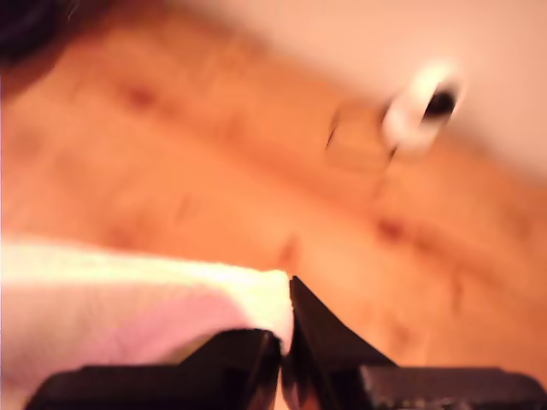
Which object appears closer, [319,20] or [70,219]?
[70,219]

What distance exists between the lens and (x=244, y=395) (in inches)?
2.77

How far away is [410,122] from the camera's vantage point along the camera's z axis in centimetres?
56.9

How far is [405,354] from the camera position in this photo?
44.9 centimetres

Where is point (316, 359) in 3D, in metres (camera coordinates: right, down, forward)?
(0.008, 0.033, 0.082)

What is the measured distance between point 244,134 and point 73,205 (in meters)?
0.246

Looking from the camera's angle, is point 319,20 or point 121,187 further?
point 319,20

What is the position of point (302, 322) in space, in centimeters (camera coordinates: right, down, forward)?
(0.6, 3.0, 9.8)

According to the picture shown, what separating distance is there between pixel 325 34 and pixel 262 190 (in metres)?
0.281

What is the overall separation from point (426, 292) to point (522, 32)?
0.344 meters

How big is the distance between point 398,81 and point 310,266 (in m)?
0.331

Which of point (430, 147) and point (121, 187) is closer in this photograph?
point (121, 187)

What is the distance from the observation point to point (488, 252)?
530 mm

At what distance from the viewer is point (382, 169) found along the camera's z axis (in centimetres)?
57.4

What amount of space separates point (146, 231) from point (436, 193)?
404 mm

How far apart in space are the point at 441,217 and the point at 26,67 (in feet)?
2.116

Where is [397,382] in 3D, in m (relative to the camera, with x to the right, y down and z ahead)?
(0.017, 0.025, 0.055)

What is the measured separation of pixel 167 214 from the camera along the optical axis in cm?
49.6

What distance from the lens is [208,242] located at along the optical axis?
48.5cm

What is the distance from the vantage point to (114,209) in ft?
1.608

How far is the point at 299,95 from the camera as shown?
0.625m
